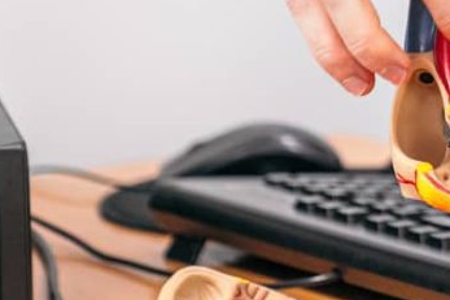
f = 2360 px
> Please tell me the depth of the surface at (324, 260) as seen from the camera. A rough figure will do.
approx. 48 inches
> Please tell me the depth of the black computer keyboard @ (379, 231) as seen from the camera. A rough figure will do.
approx. 48 inches
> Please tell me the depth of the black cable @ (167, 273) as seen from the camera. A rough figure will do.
approx. 50 inches
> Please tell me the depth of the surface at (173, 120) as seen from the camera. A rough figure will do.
approx. 64 inches
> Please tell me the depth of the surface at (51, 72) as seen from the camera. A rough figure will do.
approx. 61 inches
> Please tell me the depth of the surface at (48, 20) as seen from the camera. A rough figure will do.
approx. 61 inches
